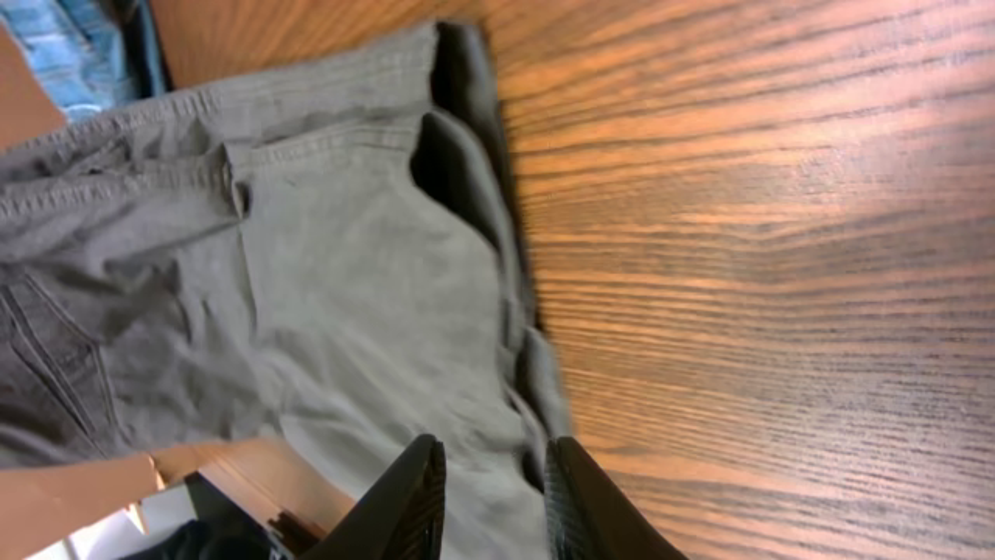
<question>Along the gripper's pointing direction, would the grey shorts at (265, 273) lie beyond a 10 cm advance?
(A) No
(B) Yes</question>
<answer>(B)</answer>
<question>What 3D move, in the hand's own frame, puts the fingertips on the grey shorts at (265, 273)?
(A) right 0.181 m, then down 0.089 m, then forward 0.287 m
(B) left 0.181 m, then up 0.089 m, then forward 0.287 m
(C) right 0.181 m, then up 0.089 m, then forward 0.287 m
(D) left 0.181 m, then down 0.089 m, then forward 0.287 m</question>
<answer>(D)</answer>
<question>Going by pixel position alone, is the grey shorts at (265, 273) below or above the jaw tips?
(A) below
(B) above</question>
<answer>(B)</answer>
